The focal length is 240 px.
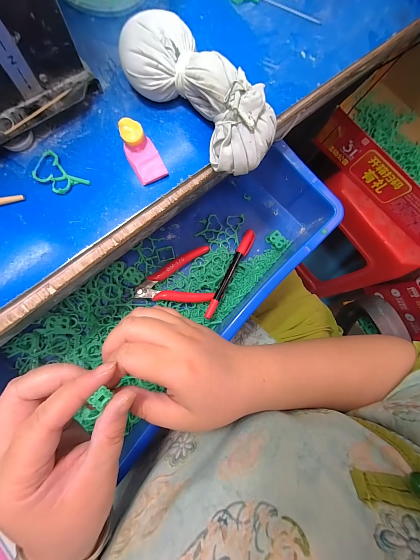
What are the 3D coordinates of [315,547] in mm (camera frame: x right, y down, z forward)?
(58, 145, 129)

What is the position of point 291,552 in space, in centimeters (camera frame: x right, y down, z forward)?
(4.5, 15.0, 13.1)

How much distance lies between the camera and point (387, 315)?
385 millimetres

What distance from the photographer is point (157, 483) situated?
19.7 cm

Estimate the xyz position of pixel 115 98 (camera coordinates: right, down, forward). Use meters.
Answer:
(-0.082, -0.157, 0.205)

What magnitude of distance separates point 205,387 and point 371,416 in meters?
0.15

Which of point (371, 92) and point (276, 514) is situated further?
point (371, 92)

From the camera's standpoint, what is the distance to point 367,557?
0.397 ft

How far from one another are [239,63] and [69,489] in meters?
0.35

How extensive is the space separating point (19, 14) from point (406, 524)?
356 mm

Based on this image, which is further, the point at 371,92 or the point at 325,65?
the point at 371,92

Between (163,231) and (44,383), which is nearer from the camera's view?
(44,383)

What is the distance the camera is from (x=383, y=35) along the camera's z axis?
9.63 inches

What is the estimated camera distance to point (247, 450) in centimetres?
18.3

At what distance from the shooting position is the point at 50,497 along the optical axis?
12.5 centimetres

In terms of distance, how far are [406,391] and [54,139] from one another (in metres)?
0.37

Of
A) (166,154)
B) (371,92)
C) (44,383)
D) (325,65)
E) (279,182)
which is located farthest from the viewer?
(371,92)

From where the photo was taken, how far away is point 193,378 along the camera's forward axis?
0.501 ft

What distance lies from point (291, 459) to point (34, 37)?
0.33 metres

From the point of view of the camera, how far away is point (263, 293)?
0.28 meters

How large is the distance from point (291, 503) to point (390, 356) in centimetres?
16.4

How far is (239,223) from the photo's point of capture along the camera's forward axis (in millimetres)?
345

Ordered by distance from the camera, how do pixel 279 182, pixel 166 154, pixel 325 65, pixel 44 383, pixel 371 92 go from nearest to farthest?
pixel 44 383 < pixel 166 154 < pixel 325 65 < pixel 279 182 < pixel 371 92
